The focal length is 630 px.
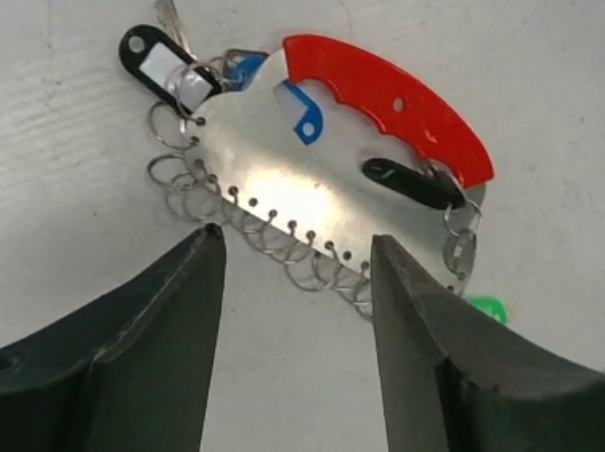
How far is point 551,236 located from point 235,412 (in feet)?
0.616

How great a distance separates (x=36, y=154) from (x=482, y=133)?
0.687 ft

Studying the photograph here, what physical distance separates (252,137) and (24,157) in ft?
0.299

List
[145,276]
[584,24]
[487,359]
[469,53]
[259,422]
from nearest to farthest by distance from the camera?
[487,359], [145,276], [259,422], [469,53], [584,24]

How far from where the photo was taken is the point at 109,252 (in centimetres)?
25.7

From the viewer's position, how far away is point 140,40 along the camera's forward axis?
0.820ft

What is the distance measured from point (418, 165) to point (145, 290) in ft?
0.711

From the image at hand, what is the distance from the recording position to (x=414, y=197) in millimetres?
294

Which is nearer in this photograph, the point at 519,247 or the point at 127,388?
the point at 127,388

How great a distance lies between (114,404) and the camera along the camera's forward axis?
78 millimetres

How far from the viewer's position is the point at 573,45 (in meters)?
0.337

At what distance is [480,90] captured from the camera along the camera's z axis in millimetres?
317

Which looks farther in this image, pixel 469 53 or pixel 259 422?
pixel 469 53

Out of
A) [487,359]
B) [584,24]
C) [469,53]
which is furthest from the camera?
[584,24]

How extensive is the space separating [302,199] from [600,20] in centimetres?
20.8

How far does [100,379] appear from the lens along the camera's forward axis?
0.238 feet

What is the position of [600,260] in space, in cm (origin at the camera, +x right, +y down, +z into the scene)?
(16.7, 1.9, 35.0)

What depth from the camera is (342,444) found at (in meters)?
0.299

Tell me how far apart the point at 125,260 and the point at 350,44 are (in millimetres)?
140

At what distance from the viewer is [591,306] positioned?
0.349m

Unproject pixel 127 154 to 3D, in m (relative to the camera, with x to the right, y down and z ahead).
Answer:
(-0.071, -0.029, 0.257)

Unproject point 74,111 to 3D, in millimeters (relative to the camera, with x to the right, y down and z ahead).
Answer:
(-90, -46, 249)

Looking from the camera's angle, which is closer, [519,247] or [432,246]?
[432,246]
